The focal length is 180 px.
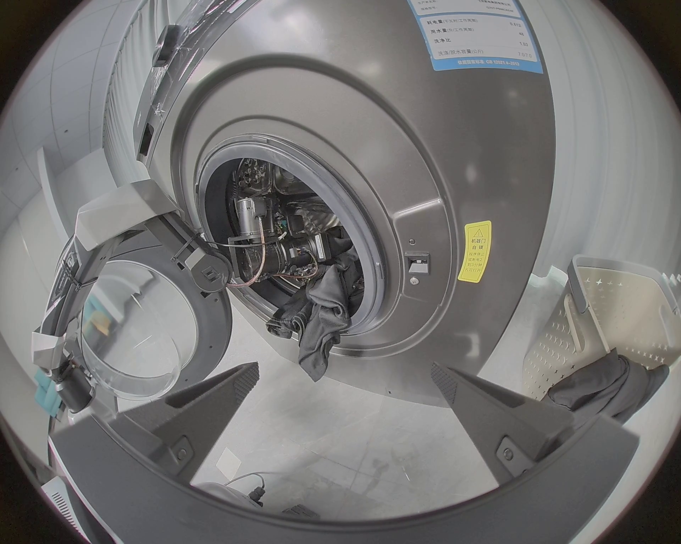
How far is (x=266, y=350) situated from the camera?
717mm

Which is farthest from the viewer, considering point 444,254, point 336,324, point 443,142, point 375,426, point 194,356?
point 375,426

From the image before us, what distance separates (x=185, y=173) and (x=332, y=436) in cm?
68.8

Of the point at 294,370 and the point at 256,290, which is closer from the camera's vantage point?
the point at 256,290

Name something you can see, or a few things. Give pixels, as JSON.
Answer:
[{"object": "basket", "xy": [625, 304]}]

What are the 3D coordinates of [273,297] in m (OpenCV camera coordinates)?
(-0.147, 0.057, 0.386)

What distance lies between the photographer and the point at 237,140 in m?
0.147

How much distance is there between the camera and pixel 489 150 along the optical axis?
78mm

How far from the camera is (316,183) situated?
14.7 cm

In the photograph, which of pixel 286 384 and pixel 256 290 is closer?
pixel 256 290

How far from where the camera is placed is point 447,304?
0.168 meters

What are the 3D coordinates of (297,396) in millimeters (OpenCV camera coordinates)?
(-145, 418, 531)

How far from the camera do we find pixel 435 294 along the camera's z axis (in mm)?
170

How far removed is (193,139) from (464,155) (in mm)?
298

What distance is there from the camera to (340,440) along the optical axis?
0.395 meters

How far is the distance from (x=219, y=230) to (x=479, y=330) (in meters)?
0.431

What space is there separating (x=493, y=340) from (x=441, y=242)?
0.481 feet

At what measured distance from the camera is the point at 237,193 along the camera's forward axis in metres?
0.290
